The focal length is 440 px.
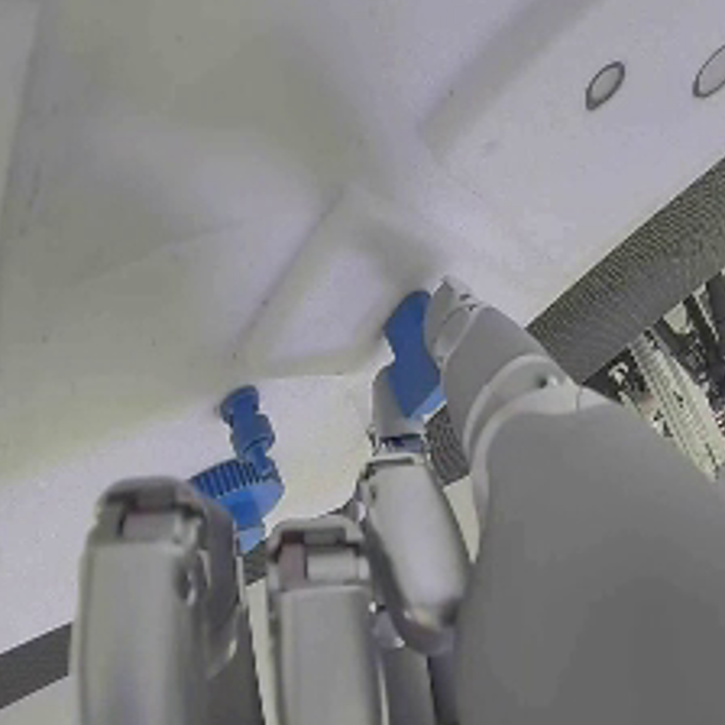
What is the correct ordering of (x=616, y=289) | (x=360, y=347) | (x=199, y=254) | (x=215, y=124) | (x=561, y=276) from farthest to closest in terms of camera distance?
(x=616, y=289), (x=561, y=276), (x=360, y=347), (x=199, y=254), (x=215, y=124)

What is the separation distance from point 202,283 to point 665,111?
0.140 meters

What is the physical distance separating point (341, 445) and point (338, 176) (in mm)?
160

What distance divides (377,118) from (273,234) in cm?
3.1

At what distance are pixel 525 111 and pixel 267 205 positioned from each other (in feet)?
0.199

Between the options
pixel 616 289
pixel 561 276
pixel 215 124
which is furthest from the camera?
pixel 616 289

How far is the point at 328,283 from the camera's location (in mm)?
125

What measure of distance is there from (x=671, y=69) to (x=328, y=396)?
0.502 ft

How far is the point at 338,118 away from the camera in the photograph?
8.5cm

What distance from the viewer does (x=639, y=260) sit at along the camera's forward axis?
0.261m

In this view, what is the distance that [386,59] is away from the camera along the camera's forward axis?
0.078 metres

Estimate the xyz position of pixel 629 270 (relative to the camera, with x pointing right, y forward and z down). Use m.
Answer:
(0.182, 0.268, -0.060)

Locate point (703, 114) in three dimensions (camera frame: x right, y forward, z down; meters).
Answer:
(0.116, 0.121, -0.082)

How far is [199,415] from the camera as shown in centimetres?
14.1

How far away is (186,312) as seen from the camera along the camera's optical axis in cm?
10.5

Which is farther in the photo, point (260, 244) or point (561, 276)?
point (561, 276)

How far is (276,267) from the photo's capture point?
0.361 feet

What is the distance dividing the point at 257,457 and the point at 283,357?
0.027m

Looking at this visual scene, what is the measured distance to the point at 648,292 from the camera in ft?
1.139

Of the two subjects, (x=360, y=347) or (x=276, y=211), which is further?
(x=360, y=347)

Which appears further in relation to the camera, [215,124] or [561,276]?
[561,276]

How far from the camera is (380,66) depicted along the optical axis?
0.078 meters

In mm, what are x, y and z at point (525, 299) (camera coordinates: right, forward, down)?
(75, 197, -26)
